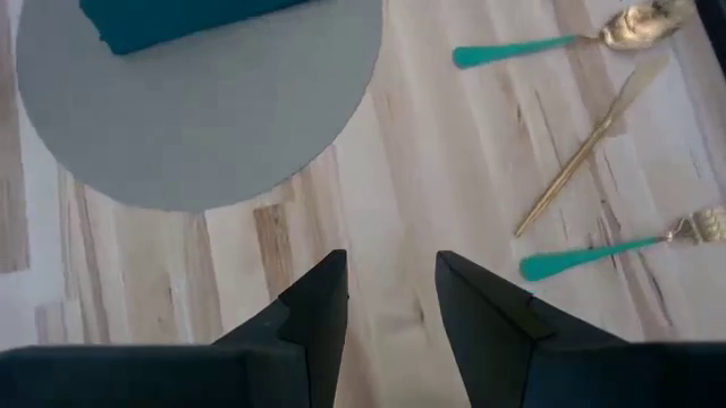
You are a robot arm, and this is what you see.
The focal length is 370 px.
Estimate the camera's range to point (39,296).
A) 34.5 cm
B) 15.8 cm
A
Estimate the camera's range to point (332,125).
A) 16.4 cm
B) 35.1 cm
B
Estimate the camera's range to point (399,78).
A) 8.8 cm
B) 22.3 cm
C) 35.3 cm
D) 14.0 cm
C
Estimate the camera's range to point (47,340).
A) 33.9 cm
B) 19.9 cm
A
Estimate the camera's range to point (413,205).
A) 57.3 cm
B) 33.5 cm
B
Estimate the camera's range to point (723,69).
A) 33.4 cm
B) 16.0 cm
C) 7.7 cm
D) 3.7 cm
A
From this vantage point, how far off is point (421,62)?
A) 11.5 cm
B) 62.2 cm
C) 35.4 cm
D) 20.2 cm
C
